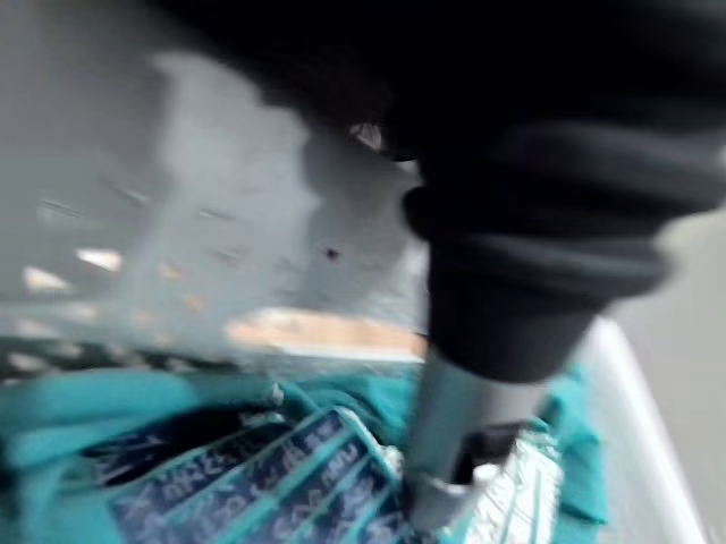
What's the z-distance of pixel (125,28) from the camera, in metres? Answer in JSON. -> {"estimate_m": 0.097}
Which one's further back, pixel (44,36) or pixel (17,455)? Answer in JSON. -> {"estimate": "pixel (44,36)"}
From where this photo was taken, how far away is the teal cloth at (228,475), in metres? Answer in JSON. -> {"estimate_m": 0.081}
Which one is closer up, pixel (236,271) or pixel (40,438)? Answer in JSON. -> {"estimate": "pixel (40,438)"}
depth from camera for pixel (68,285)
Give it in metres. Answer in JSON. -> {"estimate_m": 0.084}
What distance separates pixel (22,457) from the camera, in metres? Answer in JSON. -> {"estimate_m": 0.067}
